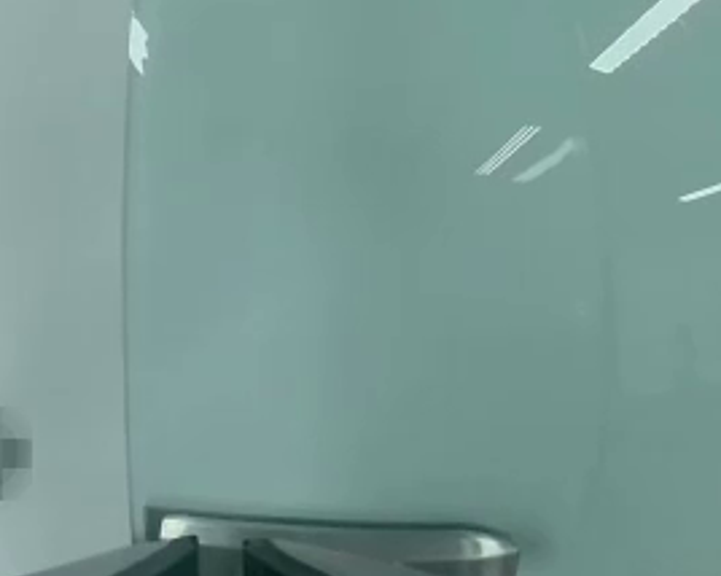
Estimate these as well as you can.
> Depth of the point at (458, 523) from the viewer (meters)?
around 0.183 m
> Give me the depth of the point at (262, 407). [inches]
around 6.9 in
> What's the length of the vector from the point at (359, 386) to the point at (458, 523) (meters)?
around 0.084 m
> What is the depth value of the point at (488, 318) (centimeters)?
around 19.7 cm
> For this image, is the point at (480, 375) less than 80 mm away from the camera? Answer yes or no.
no
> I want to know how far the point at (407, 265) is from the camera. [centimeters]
around 19.2 cm
